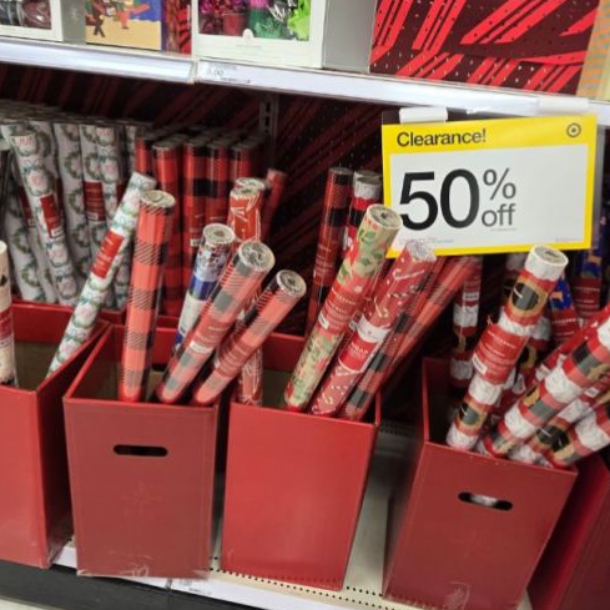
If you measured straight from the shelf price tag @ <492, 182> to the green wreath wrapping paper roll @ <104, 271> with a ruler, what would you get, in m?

approximately 0.575m

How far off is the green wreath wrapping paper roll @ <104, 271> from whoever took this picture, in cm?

approximately 100.7cm

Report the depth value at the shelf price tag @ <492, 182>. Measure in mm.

approximately 925mm

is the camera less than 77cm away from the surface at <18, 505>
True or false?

false

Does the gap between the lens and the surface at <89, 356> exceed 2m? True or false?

false

